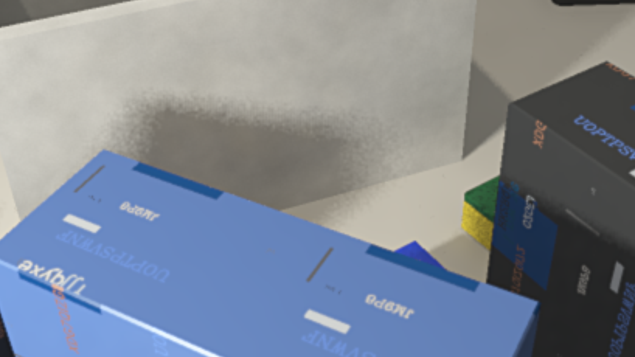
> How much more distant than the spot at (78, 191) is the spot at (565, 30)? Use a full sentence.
Relative to the camera, the spot at (565, 30) is deeper than the spot at (78, 191) by 48.0 centimeters.
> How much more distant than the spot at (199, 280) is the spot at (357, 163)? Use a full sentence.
Relative to the camera, the spot at (357, 163) is deeper than the spot at (199, 280) by 34.3 centimeters.
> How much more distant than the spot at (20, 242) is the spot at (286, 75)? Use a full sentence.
Relative to the camera, the spot at (286, 75) is deeper than the spot at (20, 242) by 26.3 centimeters.
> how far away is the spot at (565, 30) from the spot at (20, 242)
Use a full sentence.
Measured in 3D, the distance from the spot at (20, 242) to the spot at (565, 30) is 60.5 centimeters.
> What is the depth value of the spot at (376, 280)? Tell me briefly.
The depth of the spot at (376, 280) is 27.9 centimeters.
